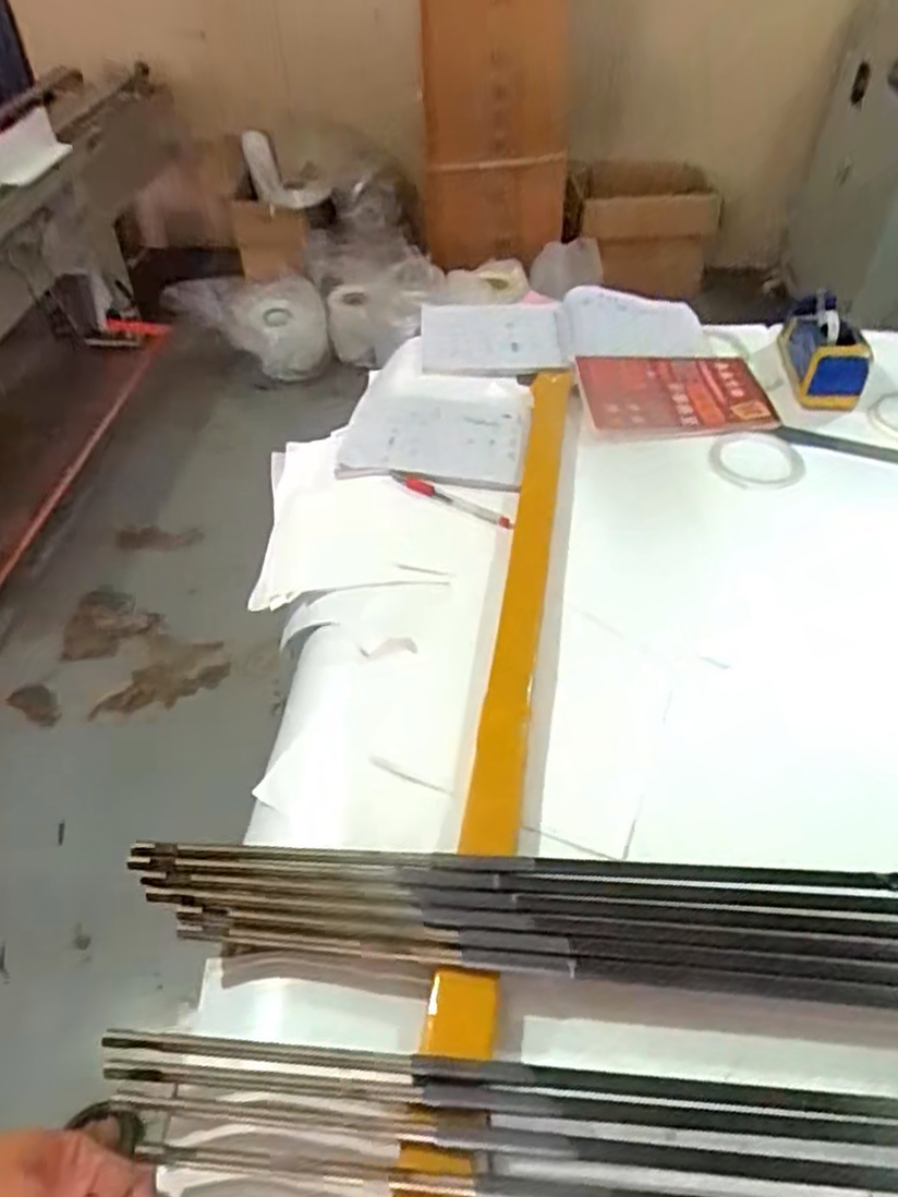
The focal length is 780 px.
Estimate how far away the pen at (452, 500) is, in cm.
76.1
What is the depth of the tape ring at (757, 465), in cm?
79.6
